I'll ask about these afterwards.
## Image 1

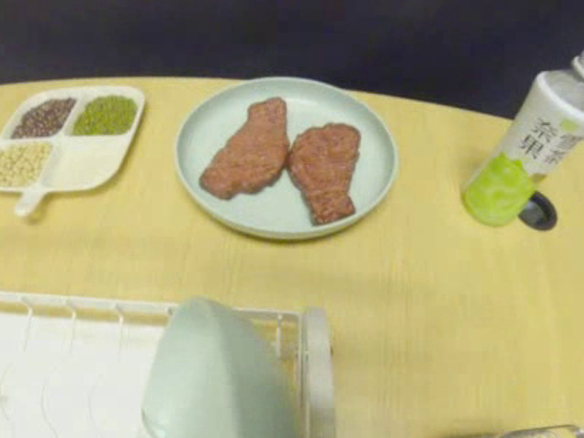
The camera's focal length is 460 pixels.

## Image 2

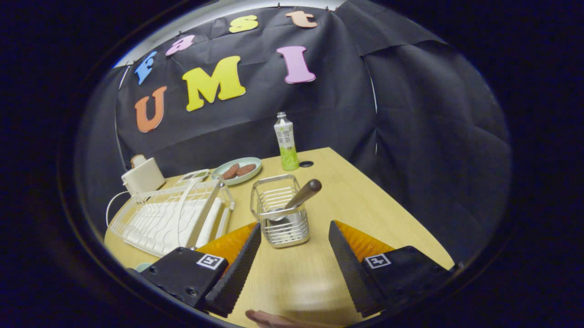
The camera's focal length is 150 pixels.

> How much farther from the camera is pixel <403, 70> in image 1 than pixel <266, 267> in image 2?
17.2 inches
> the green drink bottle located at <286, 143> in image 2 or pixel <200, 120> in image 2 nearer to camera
the green drink bottle located at <286, 143> in image 2
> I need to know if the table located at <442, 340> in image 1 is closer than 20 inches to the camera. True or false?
true
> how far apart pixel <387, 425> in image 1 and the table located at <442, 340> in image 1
3.8 inches
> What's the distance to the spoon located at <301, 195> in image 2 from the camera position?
5.3 inches
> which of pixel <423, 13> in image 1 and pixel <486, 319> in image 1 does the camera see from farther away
pixel <423, 13> in image 1
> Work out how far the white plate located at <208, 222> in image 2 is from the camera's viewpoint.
10.4 inches
